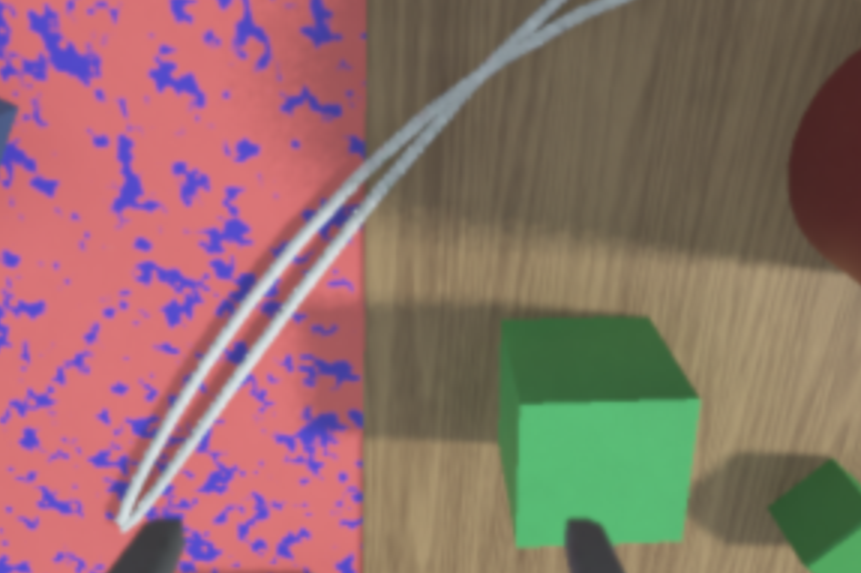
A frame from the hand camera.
how far is the hand from the block seen at column 844, row 535 at the finger tips
Measure in cm.
19.4 centimetres.

Find the distance between the cube seen at column 595, row 430 and the camera. Measure in cm.
19.8 centimetres.

How much further along its pointing direction must the tool tip go to reach the level of point column 343, row 160? Measure in cm.
12.3 centimetres.

how much do we shift the wrist sideways to center the fingers on the cube seen at column 595, row 430
Measure in cm.
Right by 4.9 centimetres.

Robot, how far are your fingertips from point column 175, row 256? Measure in cm.
14.1 centimetres.

need to line the fingers up with point column 343, row 160, which way, left or right?
Left.

